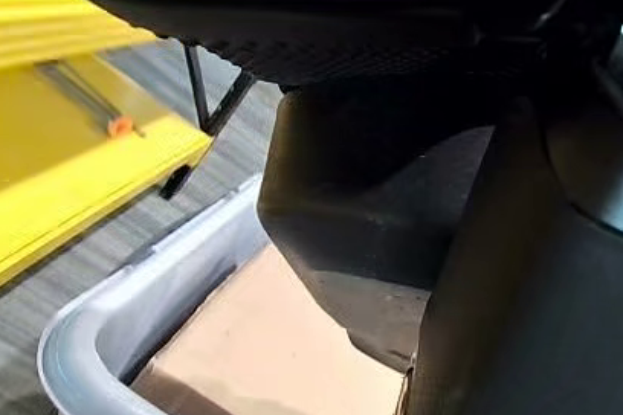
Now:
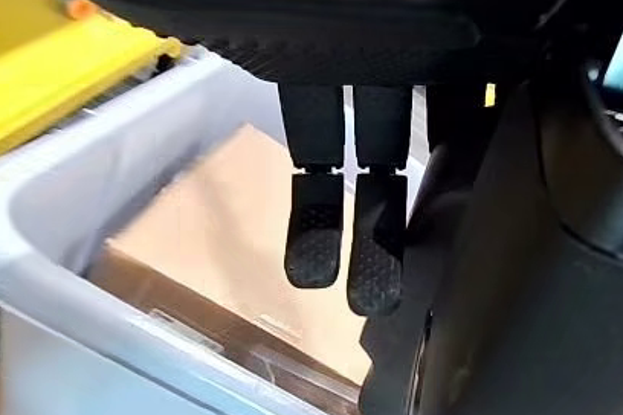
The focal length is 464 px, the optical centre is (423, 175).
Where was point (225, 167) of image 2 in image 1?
[251, 284]
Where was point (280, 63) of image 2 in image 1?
on the gripper
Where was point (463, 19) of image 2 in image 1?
on the gripper
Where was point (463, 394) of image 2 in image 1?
on the gripper
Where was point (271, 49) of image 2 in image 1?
on the gripper
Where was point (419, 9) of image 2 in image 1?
on the gripper
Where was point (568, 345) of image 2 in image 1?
on the gripper
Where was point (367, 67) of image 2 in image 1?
on the gripper
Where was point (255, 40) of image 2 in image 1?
on the gripper
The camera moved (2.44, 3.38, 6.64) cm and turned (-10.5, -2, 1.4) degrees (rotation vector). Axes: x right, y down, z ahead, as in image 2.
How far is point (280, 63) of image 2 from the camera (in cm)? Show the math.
Match in image 1: it moves with the camera, so can't triangulate
Depth ≈ 7.9 cm
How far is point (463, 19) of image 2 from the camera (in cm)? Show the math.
Match in image 1: it moves with the camera, so can't triangulate
Depth ≈ 5.6 cm
